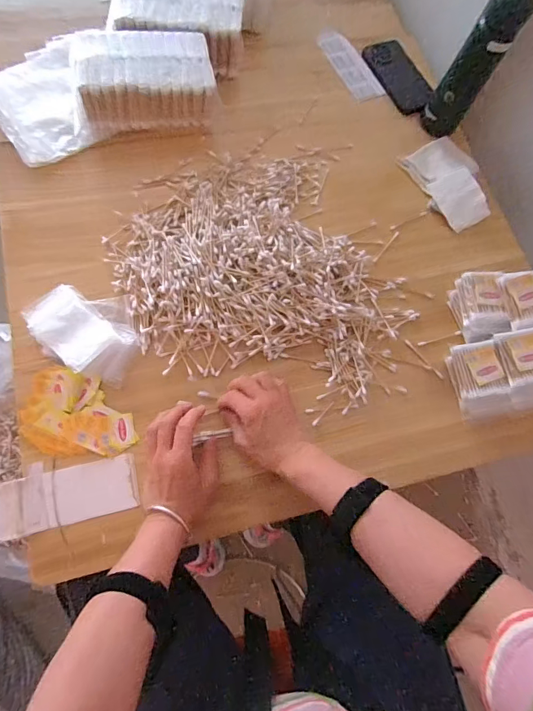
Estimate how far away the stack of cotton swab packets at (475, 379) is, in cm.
47.8
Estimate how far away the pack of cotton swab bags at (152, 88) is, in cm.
57.2
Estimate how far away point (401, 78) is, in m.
0.643
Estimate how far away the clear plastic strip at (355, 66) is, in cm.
65.4
